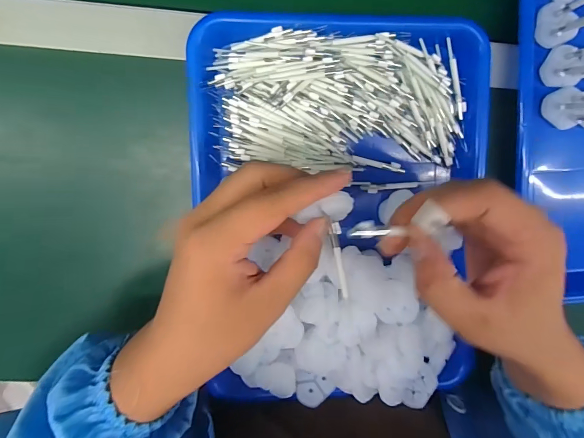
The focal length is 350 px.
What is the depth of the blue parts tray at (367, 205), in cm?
30.3
